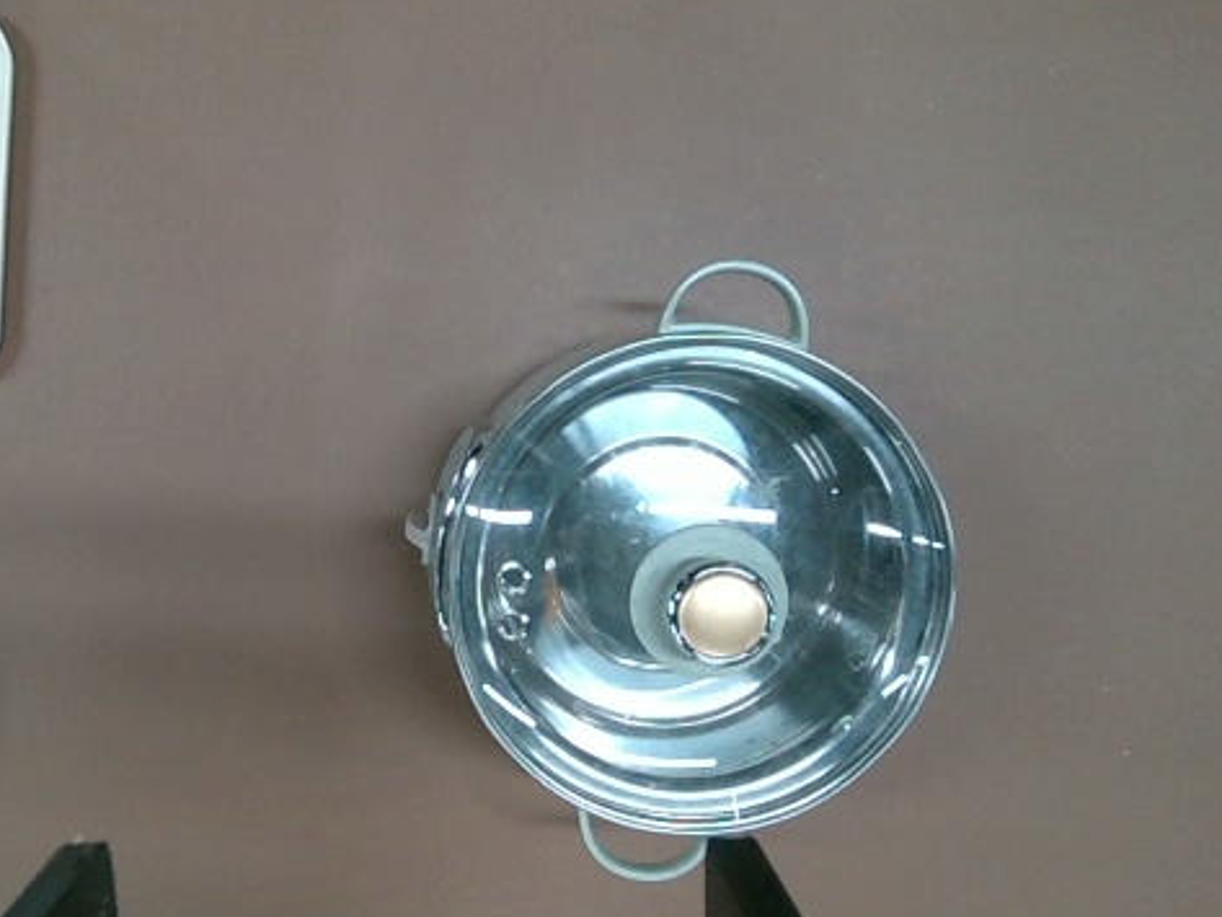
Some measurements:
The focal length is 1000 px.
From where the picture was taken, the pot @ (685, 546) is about 43.5 cm away.
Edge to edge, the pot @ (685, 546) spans 24.0 cm.
